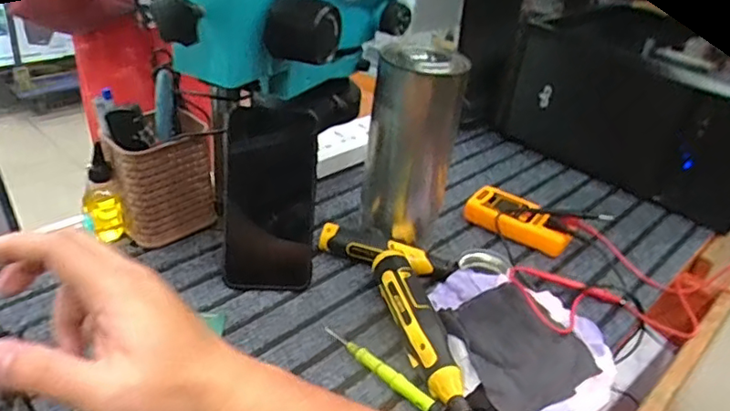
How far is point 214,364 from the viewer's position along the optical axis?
0.344 meters

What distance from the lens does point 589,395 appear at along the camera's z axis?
1.588 feet

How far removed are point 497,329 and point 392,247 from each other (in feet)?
0.429

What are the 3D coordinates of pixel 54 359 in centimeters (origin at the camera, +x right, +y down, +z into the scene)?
(-15.8, 7.8, 30.2)

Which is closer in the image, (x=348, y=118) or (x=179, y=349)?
(x=179, y=349)

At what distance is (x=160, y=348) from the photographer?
329mm

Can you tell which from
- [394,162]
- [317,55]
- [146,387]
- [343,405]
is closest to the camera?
[146,387]

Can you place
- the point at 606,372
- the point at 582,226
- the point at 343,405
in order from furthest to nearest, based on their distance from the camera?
the point at 582,226 → the point at 606,372 → the point at 343,405

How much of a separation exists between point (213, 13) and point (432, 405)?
0.325m

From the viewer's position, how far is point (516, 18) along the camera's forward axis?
91.5 centimetres

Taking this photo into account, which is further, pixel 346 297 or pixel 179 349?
pixel 346 297

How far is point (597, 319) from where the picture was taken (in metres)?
0.567

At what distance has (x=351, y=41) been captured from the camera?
575 mm

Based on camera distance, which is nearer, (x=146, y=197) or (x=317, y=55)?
(x=317, y=55)

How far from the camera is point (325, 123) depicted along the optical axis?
1.978 feet

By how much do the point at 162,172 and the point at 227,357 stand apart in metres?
0.258

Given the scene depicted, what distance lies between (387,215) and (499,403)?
0.228 meters

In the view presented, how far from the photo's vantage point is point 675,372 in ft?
1.700

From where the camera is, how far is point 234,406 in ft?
1.101

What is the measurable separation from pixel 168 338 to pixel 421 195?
33.6cm

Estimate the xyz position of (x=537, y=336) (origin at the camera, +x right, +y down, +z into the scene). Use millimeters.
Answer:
(149, 113, 516)

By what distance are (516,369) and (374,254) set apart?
0.576 feet

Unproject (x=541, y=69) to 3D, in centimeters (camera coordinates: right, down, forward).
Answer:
(25.9, -19.9, 87.2)
